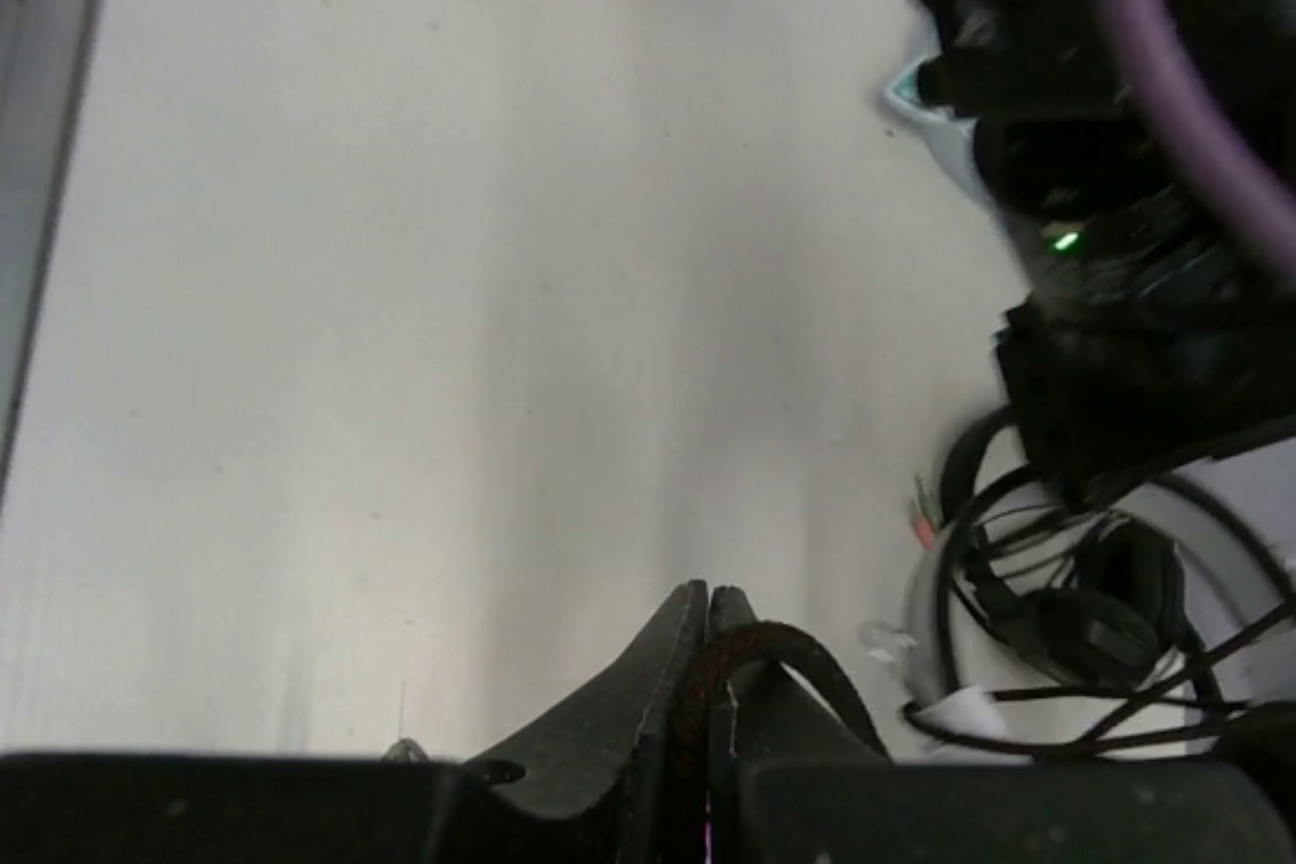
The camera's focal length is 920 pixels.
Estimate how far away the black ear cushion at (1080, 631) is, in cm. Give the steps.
Real size ≈ 8.1 cm
Opposite edges: (1031, 607), (1152, 667)
Size in pixels = √((1152 − 1031)² + (667 − 607)²) = 135 px
Depth = focal length × real size ÷ size in pixels = 920 × 8.1 ÷ 135 = 55.2 cm
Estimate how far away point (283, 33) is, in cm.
42.2
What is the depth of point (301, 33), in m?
0.427
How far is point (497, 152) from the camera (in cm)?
46.6
